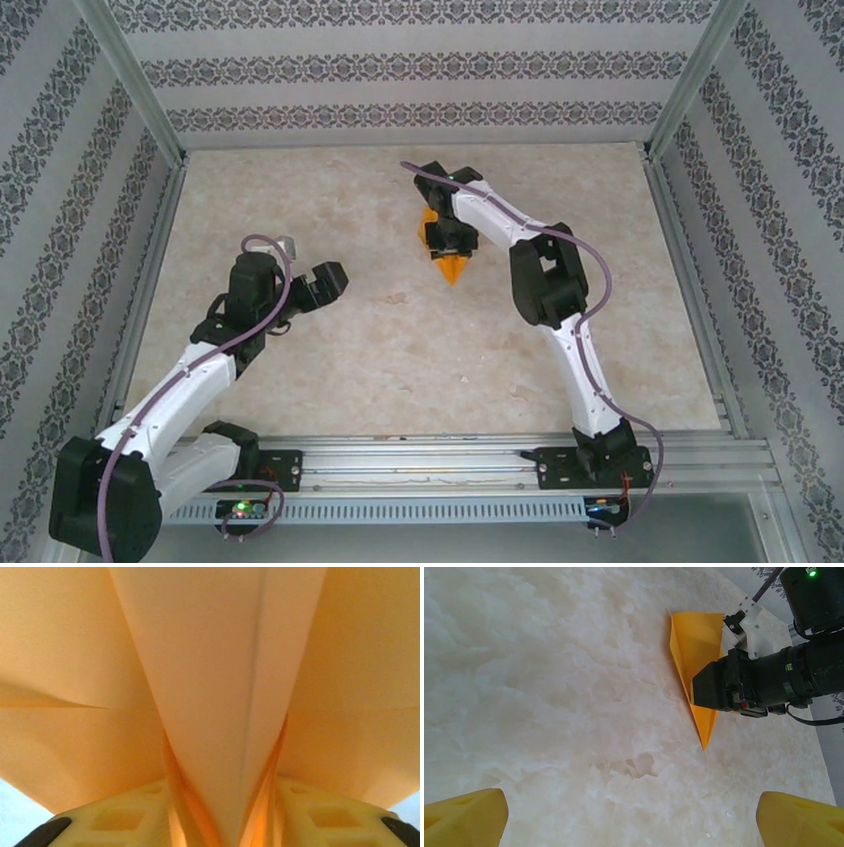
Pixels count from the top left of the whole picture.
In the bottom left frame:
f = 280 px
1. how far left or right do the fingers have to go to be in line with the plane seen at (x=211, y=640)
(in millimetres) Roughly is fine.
left 4
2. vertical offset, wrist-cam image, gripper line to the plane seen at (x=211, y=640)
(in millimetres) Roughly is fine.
up 53
